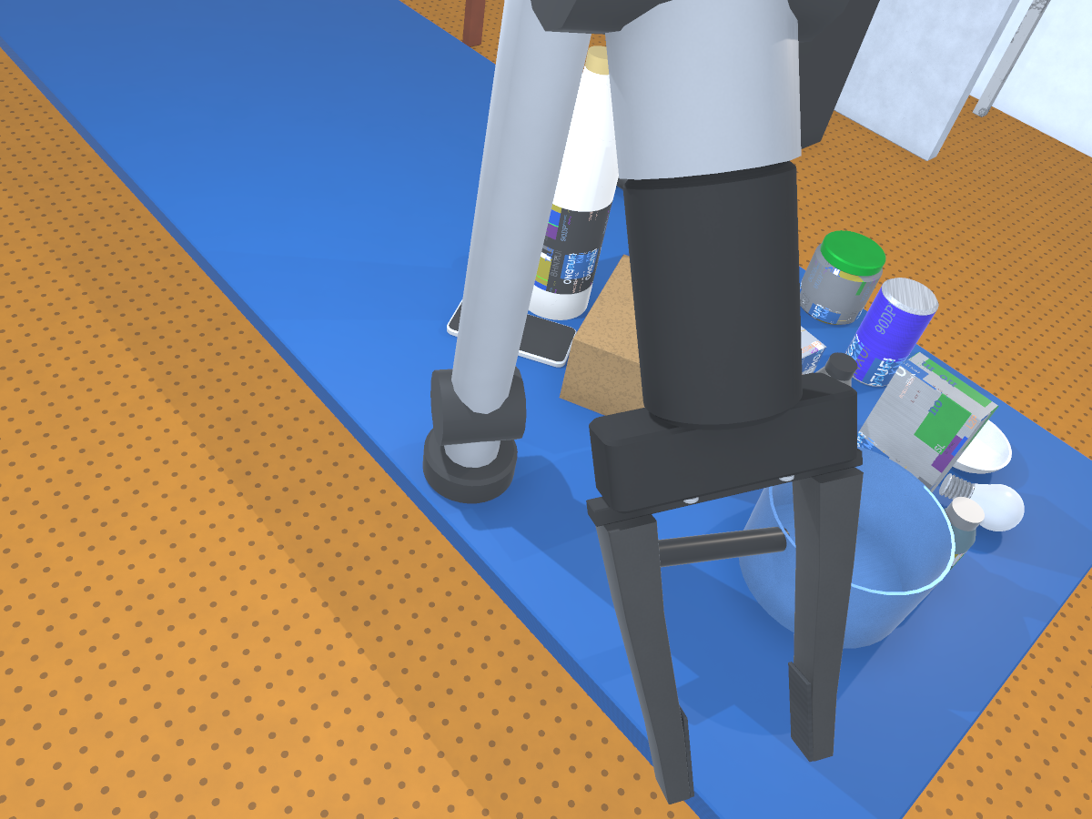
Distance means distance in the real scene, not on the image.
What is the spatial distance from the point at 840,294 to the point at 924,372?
294mm

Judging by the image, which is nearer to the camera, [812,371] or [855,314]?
[812,371]

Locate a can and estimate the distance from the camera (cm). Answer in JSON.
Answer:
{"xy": [891, 329], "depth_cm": 97.1}

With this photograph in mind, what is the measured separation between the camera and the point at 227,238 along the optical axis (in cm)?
104.1

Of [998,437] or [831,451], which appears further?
[998,437]

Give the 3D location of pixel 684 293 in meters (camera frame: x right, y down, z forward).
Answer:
(0.040, -0.033, 0.242)

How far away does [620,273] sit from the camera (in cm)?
96.4

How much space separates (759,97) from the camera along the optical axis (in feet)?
0.729

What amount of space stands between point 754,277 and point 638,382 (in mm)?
642

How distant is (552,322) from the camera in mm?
1012

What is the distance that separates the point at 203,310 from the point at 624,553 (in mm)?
1748

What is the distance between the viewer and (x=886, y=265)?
237.4cm

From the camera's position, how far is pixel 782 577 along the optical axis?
0.747 meters

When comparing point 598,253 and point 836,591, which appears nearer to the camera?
point 836,591

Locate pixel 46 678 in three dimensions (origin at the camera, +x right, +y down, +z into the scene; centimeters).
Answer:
(-73.1, 39.4, 123.7)

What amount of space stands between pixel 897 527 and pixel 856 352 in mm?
266

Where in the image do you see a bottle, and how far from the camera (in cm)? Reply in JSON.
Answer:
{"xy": [580, 199], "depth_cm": 90.9}

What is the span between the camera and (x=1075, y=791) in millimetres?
1361

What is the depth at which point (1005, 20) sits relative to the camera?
8.374 feet
